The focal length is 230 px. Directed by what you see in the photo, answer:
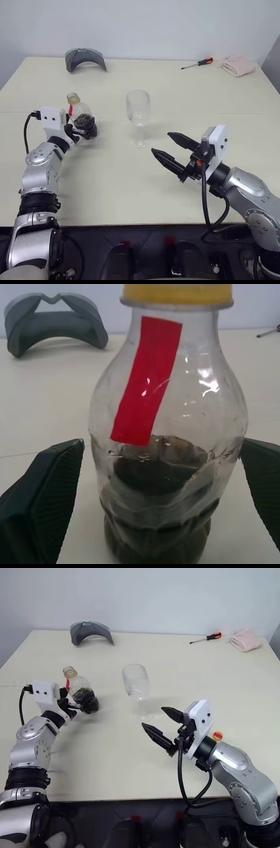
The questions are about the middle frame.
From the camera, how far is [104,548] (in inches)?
4.59

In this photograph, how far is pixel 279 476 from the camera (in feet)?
0.23

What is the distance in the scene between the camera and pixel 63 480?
77 millimetres

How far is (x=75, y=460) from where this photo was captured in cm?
9.0

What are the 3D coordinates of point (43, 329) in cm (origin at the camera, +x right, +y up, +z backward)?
(-15.9, 15.6, -38.0)

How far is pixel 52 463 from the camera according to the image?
0.07 meters

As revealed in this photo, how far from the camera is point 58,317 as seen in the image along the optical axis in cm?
38.0

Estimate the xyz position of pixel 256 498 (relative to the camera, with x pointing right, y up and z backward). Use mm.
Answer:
(43, -28, -84)

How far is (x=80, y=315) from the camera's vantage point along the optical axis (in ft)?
1.21

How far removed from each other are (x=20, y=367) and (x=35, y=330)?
0.219 ft

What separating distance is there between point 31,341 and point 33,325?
2.6 cm

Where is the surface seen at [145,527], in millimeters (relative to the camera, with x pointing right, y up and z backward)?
(2, -37, -83)

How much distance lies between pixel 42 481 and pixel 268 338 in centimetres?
61.6

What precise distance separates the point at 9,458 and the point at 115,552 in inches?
5.55

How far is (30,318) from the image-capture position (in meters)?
0.36

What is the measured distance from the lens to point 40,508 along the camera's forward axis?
0.202 ft

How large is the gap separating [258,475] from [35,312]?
414mm
